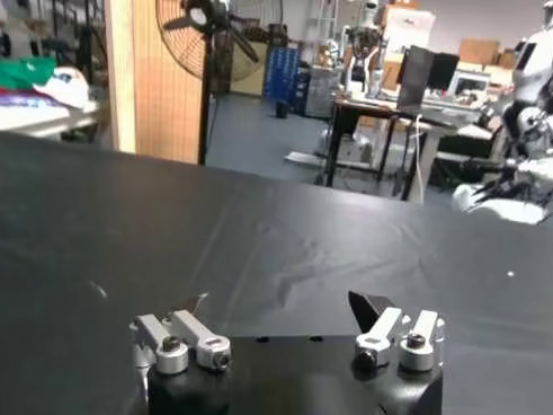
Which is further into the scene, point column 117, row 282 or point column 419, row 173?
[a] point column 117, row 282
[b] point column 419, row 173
b
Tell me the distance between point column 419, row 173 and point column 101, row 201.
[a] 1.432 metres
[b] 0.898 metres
a
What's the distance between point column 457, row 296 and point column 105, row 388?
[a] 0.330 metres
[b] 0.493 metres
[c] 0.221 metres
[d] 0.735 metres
a
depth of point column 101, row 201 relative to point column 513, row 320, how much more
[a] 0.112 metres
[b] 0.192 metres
a
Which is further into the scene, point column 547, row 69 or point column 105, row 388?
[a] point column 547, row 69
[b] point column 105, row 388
a
